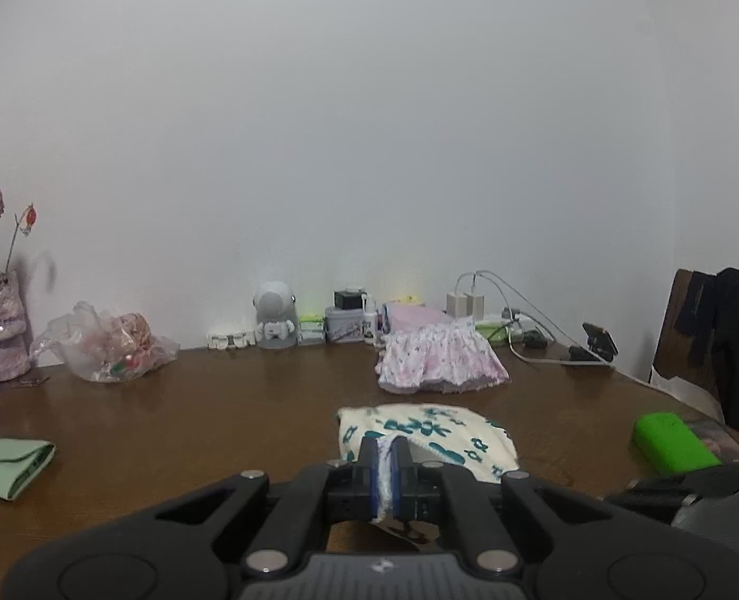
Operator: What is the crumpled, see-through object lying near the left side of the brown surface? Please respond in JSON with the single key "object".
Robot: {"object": "plastic bag"}
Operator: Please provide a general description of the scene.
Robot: A brown tabletop stands against a plain, pale wall, with various small items and cables arranged along its far edge. Pieces of patterned fabric lie near the middle, and a dark gripper extends into view from the bottom of the photo.
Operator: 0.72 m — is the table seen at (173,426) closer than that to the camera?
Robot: Yep
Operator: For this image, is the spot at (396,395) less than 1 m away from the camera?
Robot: Yep
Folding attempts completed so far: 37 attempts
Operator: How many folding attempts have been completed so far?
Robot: 37 attempts
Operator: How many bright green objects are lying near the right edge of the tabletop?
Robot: There is one bright green object near the right edge of the tabletop.
